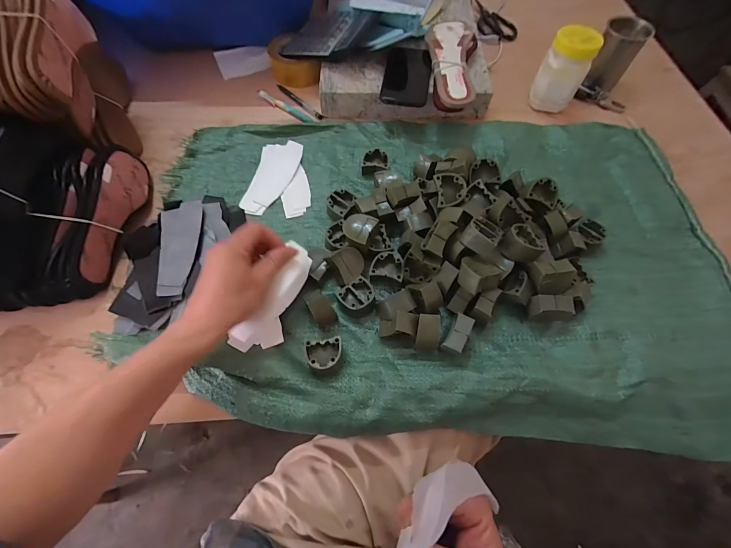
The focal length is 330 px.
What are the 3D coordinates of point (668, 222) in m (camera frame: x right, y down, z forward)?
(0.446, -0.075, 0.482)

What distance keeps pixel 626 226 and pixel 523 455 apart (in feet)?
2.549

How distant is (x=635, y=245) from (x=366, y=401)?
1.442 feet

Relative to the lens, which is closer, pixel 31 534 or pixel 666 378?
pixel 31 534

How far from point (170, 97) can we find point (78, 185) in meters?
0.291

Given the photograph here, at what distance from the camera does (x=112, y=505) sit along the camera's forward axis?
921mm

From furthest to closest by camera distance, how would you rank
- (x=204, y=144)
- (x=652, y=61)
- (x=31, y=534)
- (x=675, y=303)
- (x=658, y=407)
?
(x=652, y=61)
(x=204, y=144)
(x=675, y=303)
(x=658, y=407)
(x=31, y=534)

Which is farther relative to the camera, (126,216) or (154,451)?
(154,451)

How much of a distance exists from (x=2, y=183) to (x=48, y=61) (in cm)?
15.7

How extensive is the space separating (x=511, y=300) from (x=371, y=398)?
0.729 ft

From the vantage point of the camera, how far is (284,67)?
63.0cm

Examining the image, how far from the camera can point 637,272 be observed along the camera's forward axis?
1.476 feet

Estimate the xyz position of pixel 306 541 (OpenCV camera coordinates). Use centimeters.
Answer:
(-6.7, 30.3, 37.1)

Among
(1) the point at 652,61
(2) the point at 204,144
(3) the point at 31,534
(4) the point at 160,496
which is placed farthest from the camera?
(4) the point at 160,496

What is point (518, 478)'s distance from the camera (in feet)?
3.143

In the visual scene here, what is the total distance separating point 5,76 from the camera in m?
0.382

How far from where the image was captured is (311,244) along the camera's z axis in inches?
18.69

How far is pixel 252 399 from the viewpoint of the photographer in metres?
0.366

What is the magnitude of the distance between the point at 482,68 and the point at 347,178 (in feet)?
1.060

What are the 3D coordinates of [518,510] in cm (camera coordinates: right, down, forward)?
(43.1, 66.9, 92.5)

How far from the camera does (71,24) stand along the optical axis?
1.438 ft

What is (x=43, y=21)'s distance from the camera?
40.3 centimetres

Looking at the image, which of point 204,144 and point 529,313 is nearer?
point 529,313
